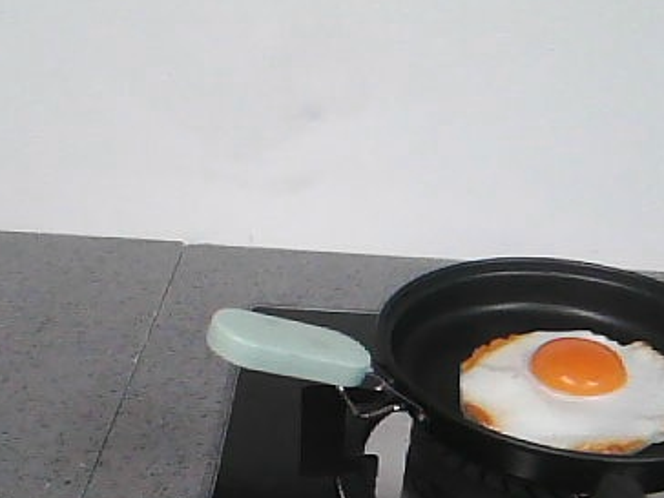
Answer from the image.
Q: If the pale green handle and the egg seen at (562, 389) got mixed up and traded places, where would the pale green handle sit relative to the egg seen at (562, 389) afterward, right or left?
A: right
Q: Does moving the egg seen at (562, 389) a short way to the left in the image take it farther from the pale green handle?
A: no
